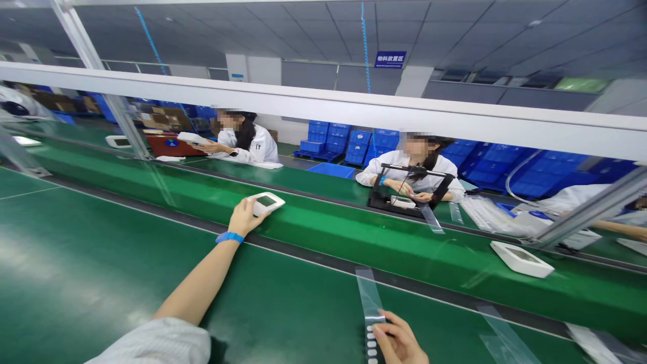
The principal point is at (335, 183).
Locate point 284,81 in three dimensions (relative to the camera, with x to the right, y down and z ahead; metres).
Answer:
(-1.277, -3.408, 3.943)

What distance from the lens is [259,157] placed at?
111.0 centimetres

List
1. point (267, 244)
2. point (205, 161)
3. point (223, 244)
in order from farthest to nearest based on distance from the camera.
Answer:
point (205, 161)
point (267, 244)
point (223, 244)

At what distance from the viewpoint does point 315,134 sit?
4.08 m

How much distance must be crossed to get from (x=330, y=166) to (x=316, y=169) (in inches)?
6.72

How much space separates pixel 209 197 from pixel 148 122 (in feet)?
20.12

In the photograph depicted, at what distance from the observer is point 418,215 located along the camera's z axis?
2.248ft

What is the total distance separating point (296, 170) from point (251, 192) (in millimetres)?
351

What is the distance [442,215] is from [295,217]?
0.69 meters

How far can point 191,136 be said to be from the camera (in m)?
0.77

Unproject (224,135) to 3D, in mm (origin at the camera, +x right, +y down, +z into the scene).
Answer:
(-780, -450, 1100)

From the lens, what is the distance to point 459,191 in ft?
2.91

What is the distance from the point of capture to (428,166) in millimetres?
810

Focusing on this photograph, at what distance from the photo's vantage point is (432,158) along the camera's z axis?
31.00 inches

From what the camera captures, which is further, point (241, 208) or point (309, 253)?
point (241, 208)

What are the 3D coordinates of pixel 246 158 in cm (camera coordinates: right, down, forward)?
(-58.2, -21.7, 102.4)

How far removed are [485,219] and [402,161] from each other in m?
0.54

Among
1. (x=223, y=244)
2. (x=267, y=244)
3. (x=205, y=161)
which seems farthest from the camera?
(x=205, y=161)

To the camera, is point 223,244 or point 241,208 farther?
point 241,208

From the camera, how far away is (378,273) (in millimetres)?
395

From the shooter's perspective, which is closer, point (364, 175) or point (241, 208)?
point (241, 208)

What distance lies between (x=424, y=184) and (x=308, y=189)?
750mm

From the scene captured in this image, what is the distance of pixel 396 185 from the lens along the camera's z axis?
81.6 cm
